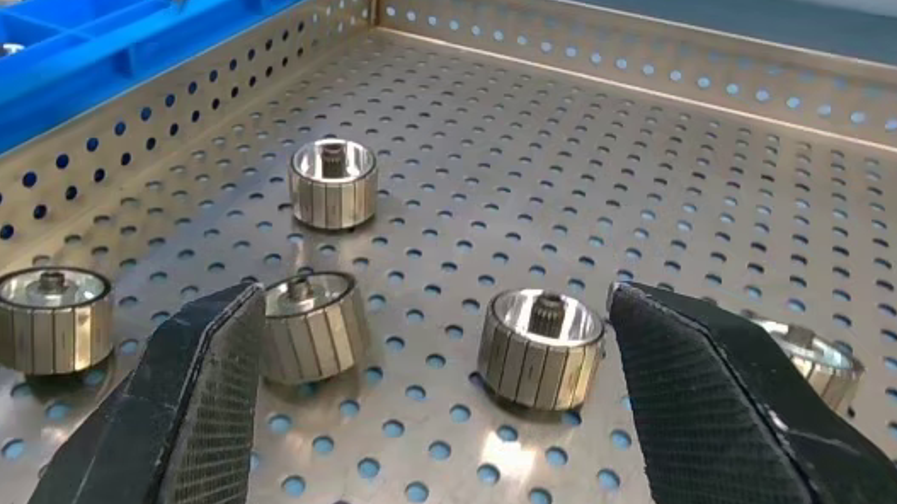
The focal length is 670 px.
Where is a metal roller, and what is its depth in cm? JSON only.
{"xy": [540, 356], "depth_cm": 20.1}
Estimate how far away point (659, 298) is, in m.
0.091
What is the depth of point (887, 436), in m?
0.204
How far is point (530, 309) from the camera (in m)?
0.215
